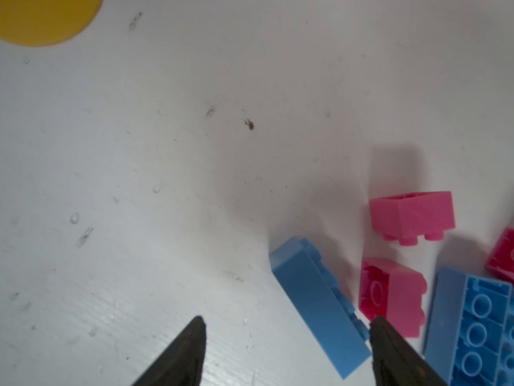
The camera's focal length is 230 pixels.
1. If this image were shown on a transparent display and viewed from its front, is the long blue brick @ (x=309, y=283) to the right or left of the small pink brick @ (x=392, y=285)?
left
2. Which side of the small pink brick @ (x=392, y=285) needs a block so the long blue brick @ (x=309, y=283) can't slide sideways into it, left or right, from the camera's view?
left
